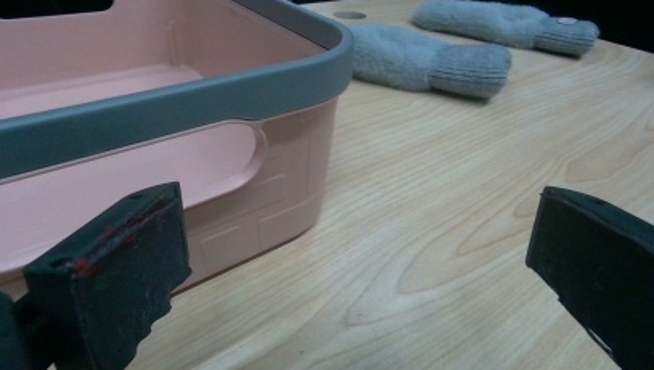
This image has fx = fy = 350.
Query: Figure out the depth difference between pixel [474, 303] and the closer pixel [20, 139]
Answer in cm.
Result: Depth difference is 7.4 centimetres.
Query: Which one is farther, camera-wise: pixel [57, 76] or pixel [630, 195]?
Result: Pixel [57, 76] sits farther back.
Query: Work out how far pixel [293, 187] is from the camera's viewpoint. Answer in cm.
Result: Looks like 14.8 centimetres.
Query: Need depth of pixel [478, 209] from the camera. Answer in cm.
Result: About 19.7 centimetres.
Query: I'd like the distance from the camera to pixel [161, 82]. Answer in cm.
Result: I'd say 30.7 centimetres.
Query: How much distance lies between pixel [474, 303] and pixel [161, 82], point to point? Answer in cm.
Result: approx 29.8 centimetres
